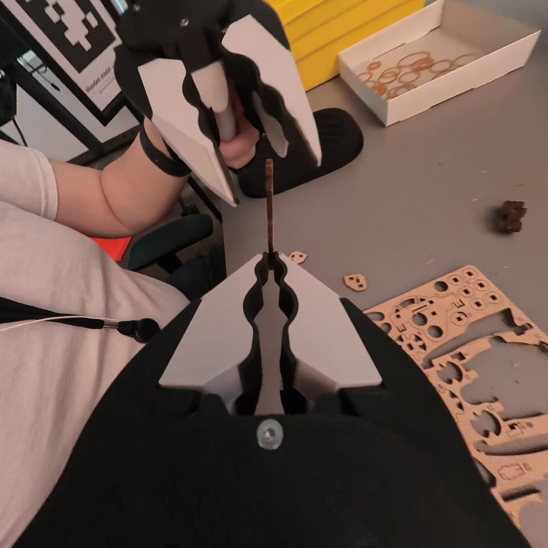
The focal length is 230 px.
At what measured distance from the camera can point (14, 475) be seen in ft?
0.58

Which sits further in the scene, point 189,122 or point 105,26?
point 105,26

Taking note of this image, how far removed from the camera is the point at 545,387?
155 mm

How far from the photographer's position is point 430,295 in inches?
7.83

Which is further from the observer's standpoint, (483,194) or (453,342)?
(483,194)

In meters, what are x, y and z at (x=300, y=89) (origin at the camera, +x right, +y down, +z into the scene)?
(0.013, -0.091, 0.114)

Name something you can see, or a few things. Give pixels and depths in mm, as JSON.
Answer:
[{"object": "thin wooden strip", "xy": [269, 207], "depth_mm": 115}]

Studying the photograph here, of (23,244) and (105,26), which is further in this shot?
(105,26)

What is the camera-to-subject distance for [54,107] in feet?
3.86

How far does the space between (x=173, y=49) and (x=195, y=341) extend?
168mm

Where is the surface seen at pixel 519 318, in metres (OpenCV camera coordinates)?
(0.182, 0.033, 0.171)

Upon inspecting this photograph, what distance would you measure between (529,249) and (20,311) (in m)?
0.45

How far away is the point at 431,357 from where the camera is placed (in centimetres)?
18.3

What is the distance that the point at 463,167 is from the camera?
0.817 ft

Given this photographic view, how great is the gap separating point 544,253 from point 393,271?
0.11 metres

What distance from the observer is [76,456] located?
5.0 centimetres

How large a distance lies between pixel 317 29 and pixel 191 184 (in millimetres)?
673

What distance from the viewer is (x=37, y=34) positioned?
1.548ft
